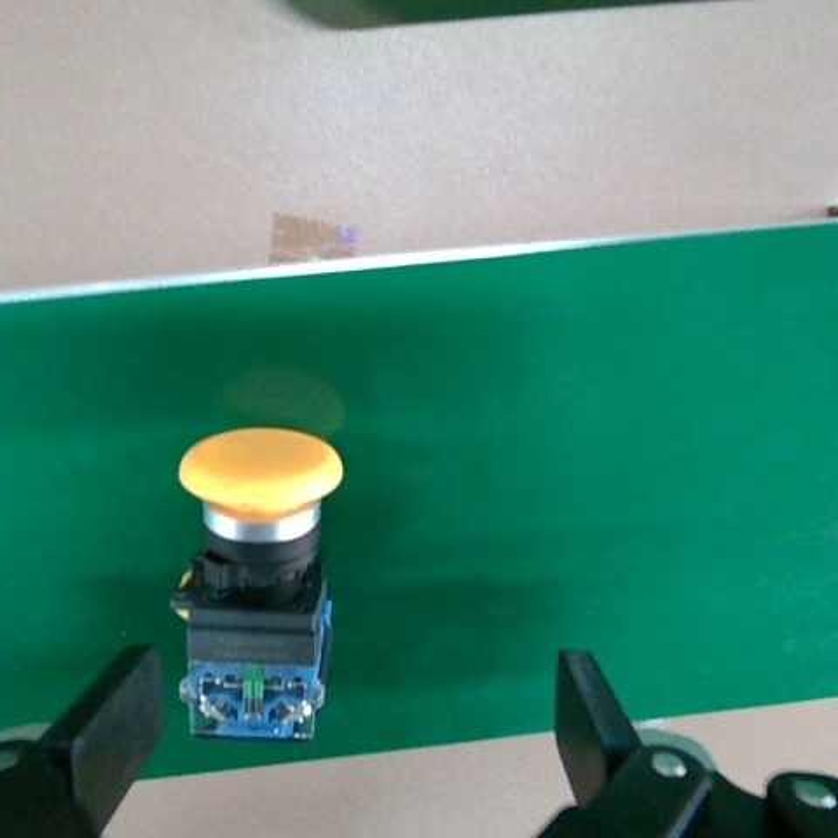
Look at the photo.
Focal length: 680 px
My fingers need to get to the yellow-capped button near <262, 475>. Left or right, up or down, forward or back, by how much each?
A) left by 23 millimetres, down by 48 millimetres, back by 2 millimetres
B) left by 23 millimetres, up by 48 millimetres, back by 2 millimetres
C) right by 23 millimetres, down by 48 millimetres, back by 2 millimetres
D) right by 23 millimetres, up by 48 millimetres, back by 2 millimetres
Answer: B)
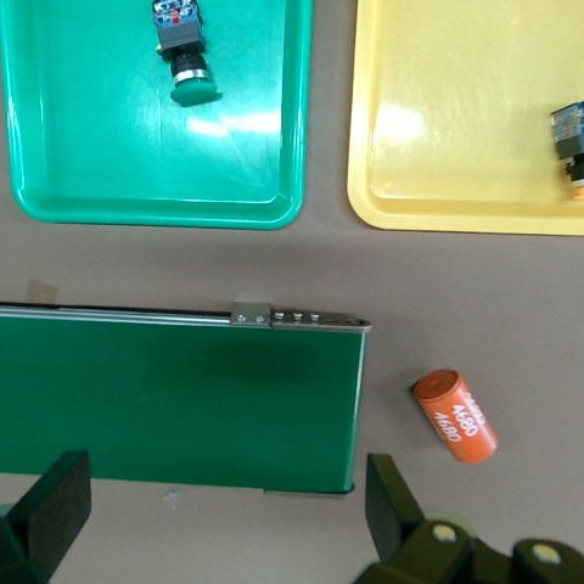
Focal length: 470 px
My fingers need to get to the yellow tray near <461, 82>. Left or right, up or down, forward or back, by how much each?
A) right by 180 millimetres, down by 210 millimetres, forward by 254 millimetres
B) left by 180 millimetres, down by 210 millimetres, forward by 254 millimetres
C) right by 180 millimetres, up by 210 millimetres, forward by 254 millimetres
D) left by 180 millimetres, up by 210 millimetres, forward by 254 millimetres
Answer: C)
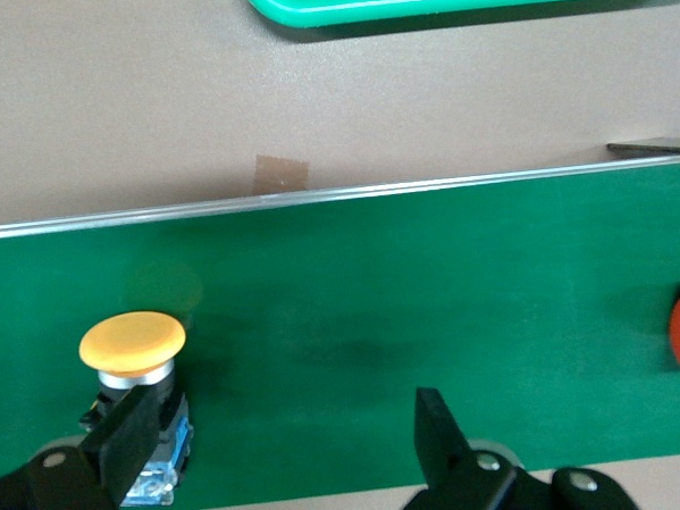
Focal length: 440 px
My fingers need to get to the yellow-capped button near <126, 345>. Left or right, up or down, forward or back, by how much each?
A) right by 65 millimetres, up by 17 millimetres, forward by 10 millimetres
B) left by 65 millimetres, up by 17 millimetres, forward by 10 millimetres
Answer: B)
